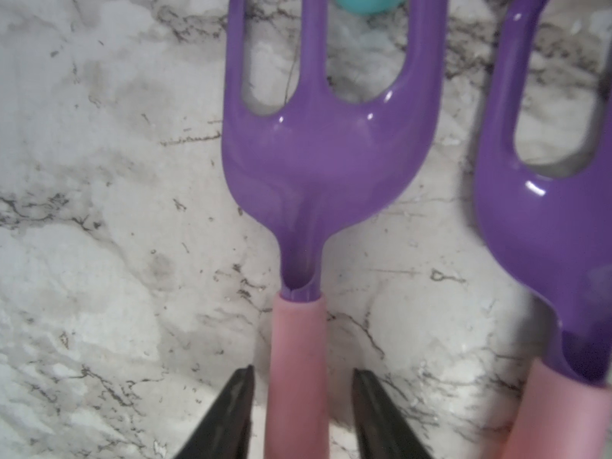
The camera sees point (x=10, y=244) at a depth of 0.118 m.
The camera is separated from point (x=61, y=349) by 0.119 m.
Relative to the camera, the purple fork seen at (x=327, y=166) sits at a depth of 0.088 m.
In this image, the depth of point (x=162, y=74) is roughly 0.098 m.
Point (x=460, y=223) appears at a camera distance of 0.086 m.
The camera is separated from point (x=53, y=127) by 0.108 m.
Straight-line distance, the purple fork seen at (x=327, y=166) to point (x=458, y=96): 0.045 m.
